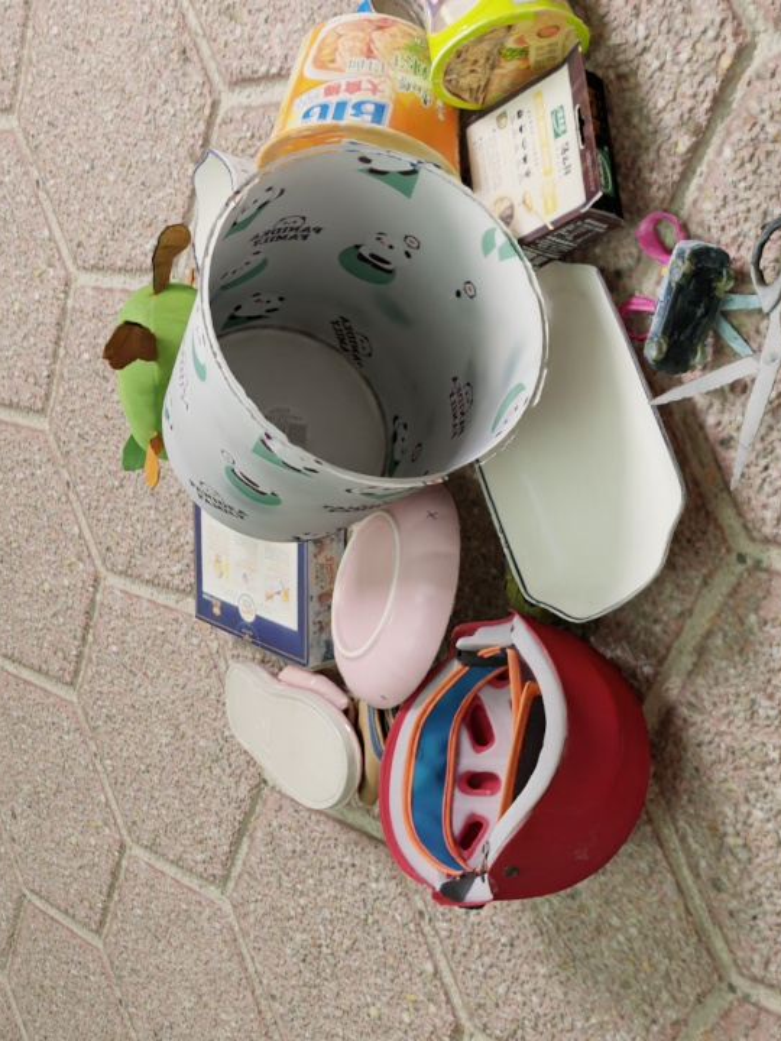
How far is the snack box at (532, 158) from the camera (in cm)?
91.2
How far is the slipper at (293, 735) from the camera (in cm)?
124.5
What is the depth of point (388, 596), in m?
1.056
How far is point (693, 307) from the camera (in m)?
0.850
